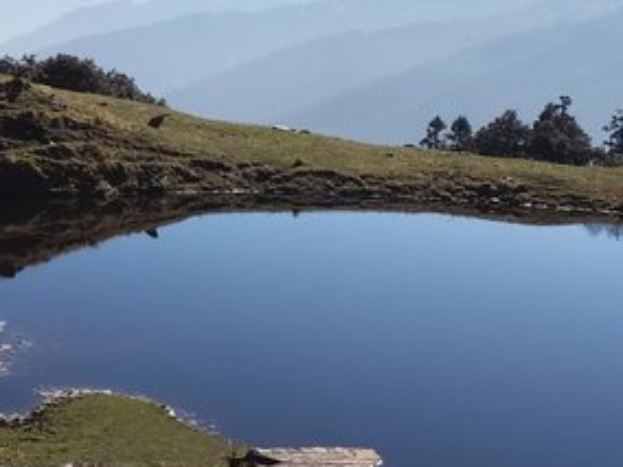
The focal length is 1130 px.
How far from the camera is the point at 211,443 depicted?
4201 cm

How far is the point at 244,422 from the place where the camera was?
149 ft

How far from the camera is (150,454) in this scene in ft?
131

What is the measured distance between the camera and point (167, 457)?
3995cm

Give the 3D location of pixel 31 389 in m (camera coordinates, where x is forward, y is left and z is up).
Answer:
(48.72, 11.67, -6.53)

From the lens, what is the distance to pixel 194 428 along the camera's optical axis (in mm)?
44143

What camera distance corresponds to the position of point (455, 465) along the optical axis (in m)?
41.4

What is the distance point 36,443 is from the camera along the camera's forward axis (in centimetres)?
4051

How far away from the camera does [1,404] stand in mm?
46491

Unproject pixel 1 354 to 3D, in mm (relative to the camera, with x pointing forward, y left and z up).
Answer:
(53836, 14299, -5578)

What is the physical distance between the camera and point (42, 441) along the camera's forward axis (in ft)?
134
